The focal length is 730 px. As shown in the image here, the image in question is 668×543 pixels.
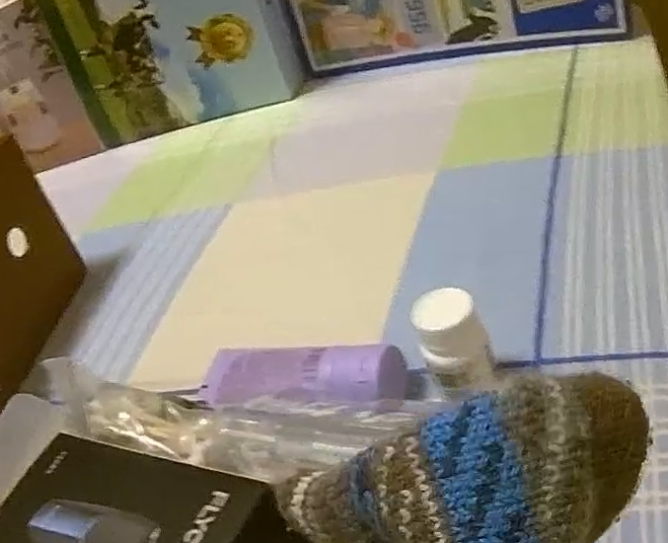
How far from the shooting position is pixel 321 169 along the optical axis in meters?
0.508

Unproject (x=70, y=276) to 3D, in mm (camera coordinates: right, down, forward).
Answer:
(-185, -2, 493)

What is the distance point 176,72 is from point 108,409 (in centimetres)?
39.9

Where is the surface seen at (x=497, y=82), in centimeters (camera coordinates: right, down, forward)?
(11.8, -14.5, 53.7)

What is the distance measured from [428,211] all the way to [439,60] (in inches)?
9.08

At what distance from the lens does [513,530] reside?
0.091 metres

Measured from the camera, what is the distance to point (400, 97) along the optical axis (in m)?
0.566

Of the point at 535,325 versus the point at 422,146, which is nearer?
the point at 535,325

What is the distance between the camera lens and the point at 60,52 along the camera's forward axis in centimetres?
63.6

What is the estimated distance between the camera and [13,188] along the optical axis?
44.5 cm

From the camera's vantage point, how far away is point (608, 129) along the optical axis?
438mm

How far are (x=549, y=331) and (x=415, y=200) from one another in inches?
5.75

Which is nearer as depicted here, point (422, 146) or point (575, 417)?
point (575, 417)

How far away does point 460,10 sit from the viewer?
57.3 centimetres

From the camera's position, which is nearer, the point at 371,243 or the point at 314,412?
the point at 314,412

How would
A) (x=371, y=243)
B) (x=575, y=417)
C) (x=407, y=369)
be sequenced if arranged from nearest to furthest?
(x=575, y=417), (x=407, y=369), (x=371, y=243)

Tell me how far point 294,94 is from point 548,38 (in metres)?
0.219

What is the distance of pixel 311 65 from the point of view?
2.124 ft

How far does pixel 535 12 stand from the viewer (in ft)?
1.813

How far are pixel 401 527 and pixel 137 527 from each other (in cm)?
17.9

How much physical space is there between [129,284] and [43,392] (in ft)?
0.306

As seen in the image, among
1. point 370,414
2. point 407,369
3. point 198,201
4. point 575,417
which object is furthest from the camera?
point 198,201

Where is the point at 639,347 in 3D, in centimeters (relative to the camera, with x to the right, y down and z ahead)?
(12.8, 3.0, 29.1)
